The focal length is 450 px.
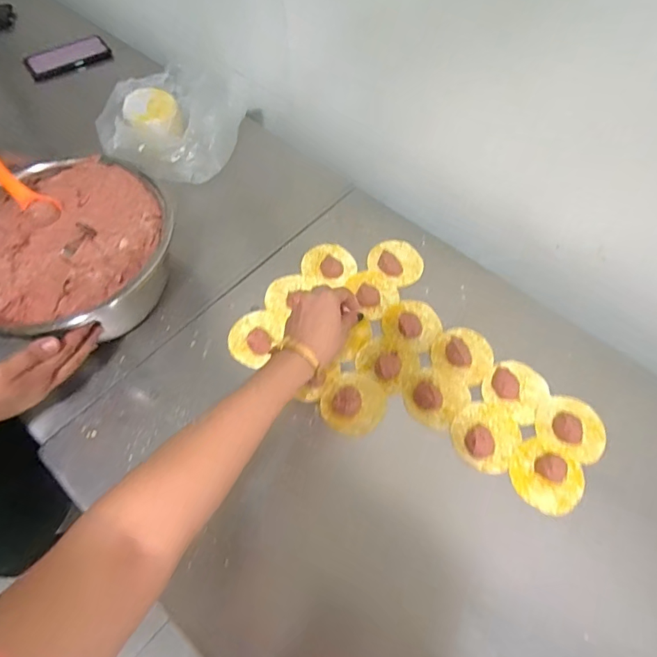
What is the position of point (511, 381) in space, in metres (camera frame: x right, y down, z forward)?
(0.237, 0.069, 0.580)

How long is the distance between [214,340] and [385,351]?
0.234m

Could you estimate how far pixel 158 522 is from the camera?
292 mm

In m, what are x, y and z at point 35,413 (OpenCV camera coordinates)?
(-0.370, 0.108, 0.567)

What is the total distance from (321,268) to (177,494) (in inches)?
16.75

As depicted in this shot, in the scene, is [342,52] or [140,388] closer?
[140,388]

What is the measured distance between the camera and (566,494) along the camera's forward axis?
1.714 feet

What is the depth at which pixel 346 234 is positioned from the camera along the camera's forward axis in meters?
0.715

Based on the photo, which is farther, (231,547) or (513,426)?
(513,426)

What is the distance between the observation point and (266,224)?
2.528ft

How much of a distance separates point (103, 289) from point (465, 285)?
0.499m

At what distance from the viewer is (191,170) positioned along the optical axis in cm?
73.2

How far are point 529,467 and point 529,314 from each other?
0.225 meters

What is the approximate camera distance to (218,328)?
627mm

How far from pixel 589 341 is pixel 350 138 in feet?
1.634

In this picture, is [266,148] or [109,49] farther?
[109,49]

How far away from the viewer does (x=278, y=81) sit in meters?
0.773

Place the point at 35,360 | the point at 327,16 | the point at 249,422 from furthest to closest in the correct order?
the point at 327,16 → the point at 35,360 → the point at 249,422

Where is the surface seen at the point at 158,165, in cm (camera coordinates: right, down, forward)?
(-26.7, -25.6, 70.5)

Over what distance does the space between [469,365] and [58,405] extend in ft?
1.765

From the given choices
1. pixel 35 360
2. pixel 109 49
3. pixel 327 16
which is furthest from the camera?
pixel 109 49

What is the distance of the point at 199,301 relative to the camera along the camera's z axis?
659 millimetres

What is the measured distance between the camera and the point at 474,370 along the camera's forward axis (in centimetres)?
60.3
